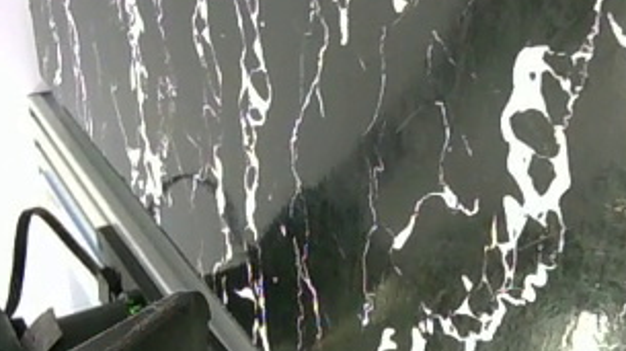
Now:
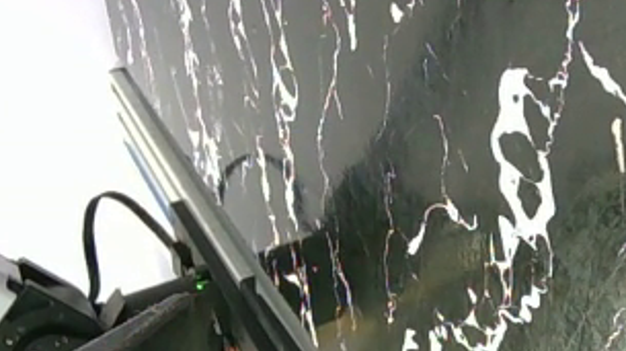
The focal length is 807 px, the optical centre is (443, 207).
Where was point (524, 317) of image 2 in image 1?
[527, 297]
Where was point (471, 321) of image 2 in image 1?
[463, 310]
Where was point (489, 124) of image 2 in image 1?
[500, 104]
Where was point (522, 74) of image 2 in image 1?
[541, 52]
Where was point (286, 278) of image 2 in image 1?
[237, 293]
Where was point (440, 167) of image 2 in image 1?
[438, 154]
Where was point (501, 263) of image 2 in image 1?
[504, 245]
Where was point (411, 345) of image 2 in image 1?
[388, 346]
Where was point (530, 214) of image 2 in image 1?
[541, 190]
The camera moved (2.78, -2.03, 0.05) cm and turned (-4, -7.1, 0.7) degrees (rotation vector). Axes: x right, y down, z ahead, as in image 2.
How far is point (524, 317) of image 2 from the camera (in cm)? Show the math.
Same point in image 1: (527, 297)
Lens distortion: small
Corrected for the turn = (527, 297) rotated by (4, 7.1, -0.7) degrees = (630, 240)
Parallax in x = 630 − 524 = 106 px
Pixels from centre = 630 − 443 = 187 px
Depth = (focal length × move right − pixels from centre × move ahead) ÷ parallax = (807 × 2.78 − 187 × 0.05) ÷ 106 = (2243.46 − 9.35) ÷ 106 = 2234.11 ÷ 106 = 21.1 cm
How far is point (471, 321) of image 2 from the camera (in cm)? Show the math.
Same point in image 1: (463, 310)
Lens distortion: small
Corrected for the turn = (463, 310) rotated by (4, 7.1, -0.7) degrees = (564, 253)
Parallax in x = 564 − 471 = 93 px
Pixels from centre = 564 − 443 = 121 px
Depth = (focal length × move right − pixels from centre × move ahead) ÷ parallax = (807 × 2.78 − 121 × 0.05) ÷ 93 = (2243.46 − 6.05) ÷ 93 = 2237.41 ÷ 93 = 24.1 cm
